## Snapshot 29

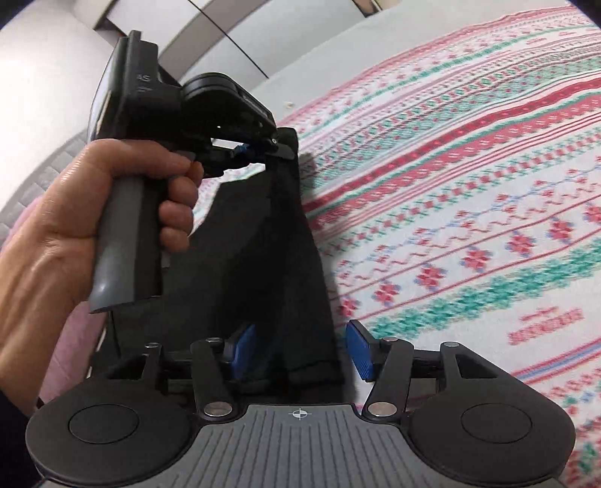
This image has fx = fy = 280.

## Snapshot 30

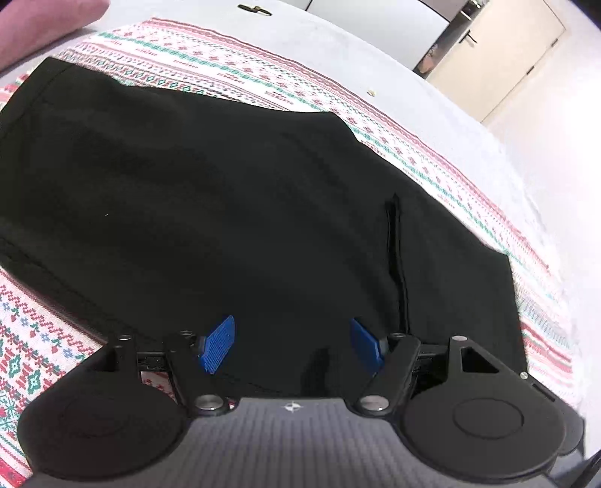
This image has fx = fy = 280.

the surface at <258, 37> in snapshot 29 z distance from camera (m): 1.49
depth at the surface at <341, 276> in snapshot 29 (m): 0.20
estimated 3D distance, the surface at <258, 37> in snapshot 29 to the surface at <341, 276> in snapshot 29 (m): 2.05
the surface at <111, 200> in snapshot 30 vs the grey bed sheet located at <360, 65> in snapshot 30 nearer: surface at <111, 200> in snapshot 30
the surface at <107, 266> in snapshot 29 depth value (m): 0.14
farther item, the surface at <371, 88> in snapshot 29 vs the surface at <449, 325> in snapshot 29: surface at <371, 88> in snapshot 29
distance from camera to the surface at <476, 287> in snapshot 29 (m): 0.13
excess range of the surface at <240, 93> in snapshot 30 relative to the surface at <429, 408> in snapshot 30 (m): 0.21
